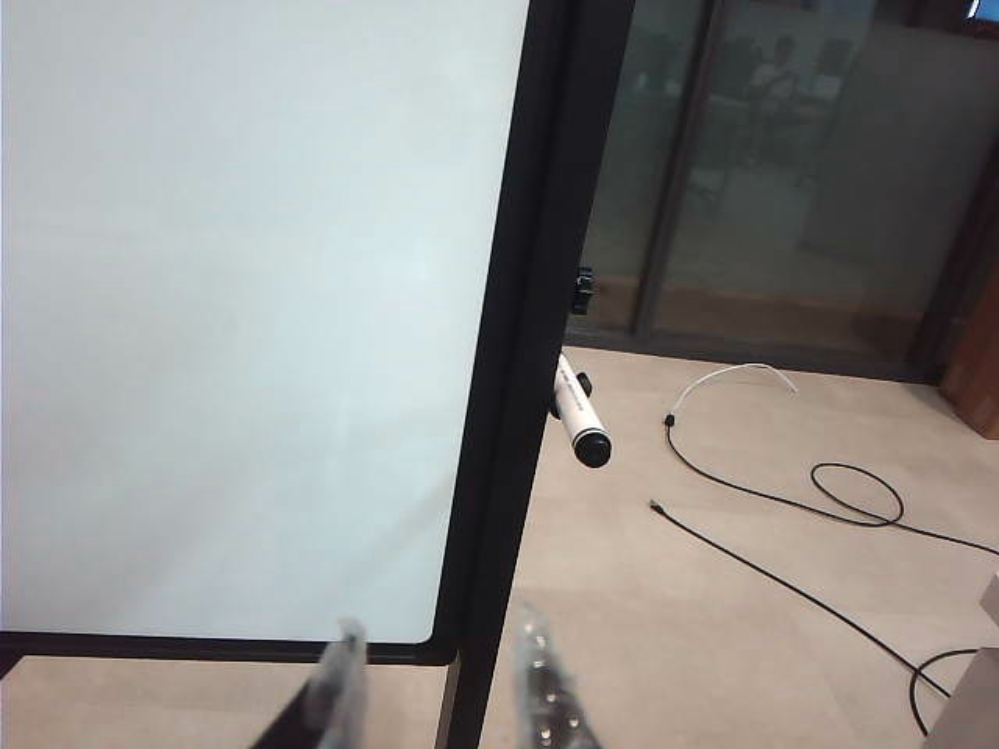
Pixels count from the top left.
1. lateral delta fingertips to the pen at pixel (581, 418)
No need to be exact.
0.04 metres to the right
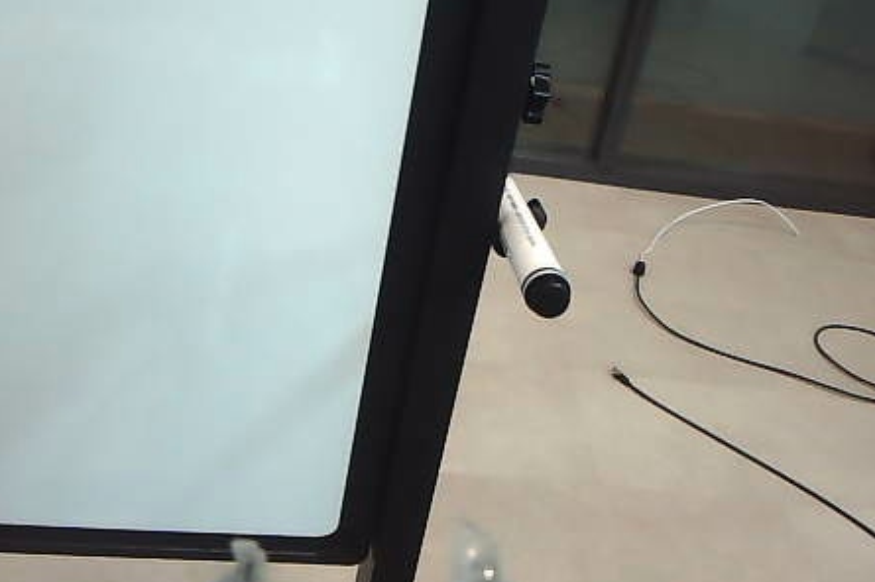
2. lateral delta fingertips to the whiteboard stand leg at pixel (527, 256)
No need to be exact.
0.03 metres to the right
